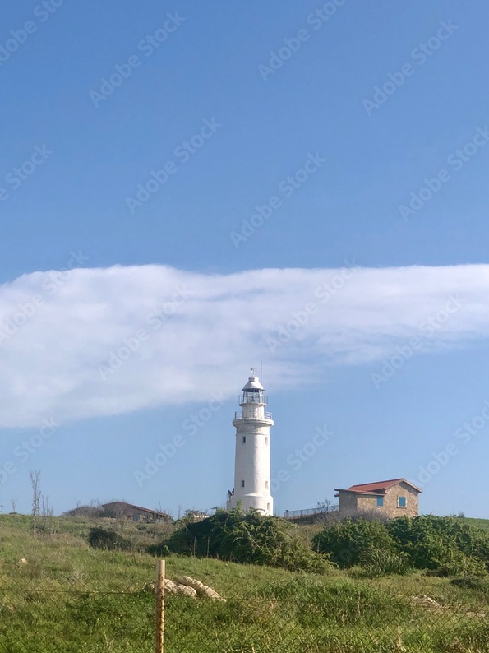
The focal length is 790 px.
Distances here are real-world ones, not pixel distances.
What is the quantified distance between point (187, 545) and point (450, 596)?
43.6ft

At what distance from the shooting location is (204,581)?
17957mm

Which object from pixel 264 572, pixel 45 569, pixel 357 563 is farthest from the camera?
pixel 357 563

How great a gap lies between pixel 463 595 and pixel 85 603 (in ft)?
31.3

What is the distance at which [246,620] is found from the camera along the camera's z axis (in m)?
11.1

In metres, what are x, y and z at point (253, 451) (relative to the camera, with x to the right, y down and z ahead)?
(0.51, 7.06, 43.89)

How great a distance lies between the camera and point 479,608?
498 inches

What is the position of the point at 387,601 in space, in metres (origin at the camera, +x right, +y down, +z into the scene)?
(2.35, 4.53, 12.84)

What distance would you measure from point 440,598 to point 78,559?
30.1 feet

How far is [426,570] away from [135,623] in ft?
52.8

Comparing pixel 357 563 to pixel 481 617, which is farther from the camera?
pixel 357 563

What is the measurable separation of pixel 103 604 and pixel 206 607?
174 cm

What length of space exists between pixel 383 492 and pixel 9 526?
22.4 meters

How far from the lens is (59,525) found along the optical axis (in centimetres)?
3865

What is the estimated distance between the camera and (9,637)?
11.2 m

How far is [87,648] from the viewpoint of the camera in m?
10.4

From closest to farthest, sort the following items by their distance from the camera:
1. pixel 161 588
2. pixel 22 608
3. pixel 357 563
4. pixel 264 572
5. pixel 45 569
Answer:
pixel 161 588, pixel 22 608, pixel 45 569, pixel 264 572, pixel 357 563

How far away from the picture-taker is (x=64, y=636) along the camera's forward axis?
11.6 m

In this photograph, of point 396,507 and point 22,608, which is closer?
point 22,608

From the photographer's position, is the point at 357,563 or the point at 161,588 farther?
the point at 357,563

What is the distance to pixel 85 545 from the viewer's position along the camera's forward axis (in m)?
26.2

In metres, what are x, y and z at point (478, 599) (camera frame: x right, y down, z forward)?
(5.27, 6.17, 17.56)

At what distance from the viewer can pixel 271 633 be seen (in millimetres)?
9067
